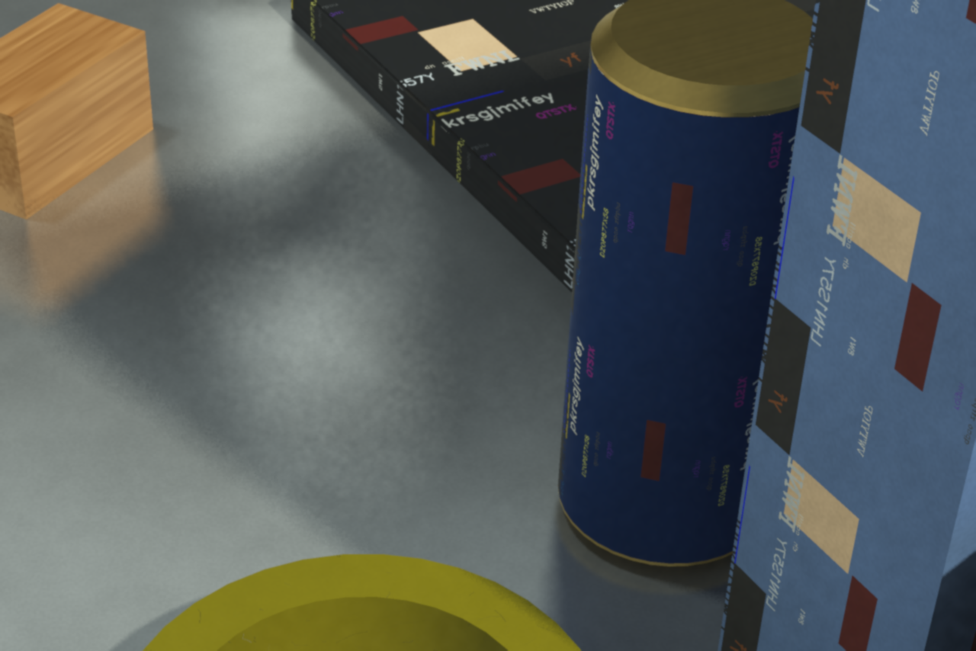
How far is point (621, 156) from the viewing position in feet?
1.32

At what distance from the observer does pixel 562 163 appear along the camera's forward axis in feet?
1.92

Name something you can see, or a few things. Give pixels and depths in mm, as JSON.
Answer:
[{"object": "can", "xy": [675, 268], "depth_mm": 410}]

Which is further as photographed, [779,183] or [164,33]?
[164,33]

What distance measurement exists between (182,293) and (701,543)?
17.8 centimetres

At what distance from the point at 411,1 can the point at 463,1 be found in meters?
0.02

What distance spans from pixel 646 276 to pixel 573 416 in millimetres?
54

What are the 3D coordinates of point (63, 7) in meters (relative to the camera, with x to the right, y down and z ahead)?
(-0.135, -0.101, 0.611)

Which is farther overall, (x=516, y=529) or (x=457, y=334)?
(x=457, y=334)

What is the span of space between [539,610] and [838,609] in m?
0.08

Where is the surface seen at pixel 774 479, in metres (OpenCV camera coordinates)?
(0.054, 0.029, 0.361)

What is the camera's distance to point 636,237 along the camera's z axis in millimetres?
410

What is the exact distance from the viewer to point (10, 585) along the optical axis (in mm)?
454

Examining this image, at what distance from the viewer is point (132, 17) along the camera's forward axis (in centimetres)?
68.2

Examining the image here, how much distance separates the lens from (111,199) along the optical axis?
58.8 centimetres

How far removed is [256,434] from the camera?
502mm

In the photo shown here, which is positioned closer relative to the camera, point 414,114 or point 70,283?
point 70,283

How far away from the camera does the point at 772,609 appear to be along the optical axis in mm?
375
